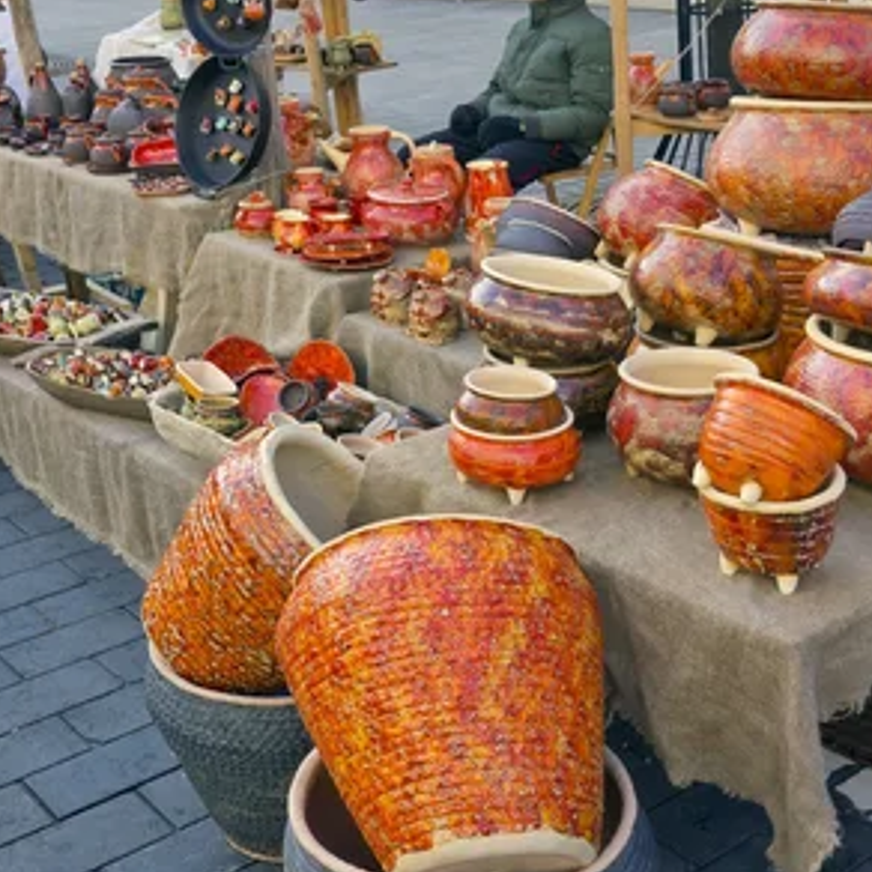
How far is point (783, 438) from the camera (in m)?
2.074
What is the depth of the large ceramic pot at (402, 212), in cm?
414.1
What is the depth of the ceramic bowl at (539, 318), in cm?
261.3
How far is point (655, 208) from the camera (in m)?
2.924
